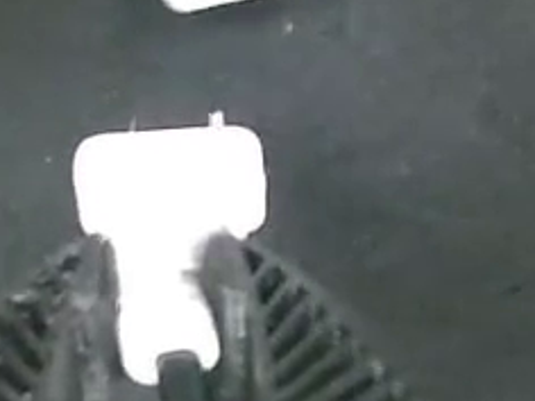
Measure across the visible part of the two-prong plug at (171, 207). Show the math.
Actual size ~ 3.0 cm
Edge pixels: (166, 130), (182, 350)
Size in pixels = sqrt((182 - 166)**2 + (350 - 130)**2) = 221 px
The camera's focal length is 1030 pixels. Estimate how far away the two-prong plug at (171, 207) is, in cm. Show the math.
Depth = focal length * actual size / size in pixels = 1030 * 3.0 / 221 = 14.0 cm
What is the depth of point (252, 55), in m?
0.200
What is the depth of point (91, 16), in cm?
19.4
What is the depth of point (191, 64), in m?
0.199
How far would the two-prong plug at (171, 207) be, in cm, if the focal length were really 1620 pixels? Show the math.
Depth = focal length * actual size / size in pixels = 1620 * 3.0 / 221 = 22.0 cm
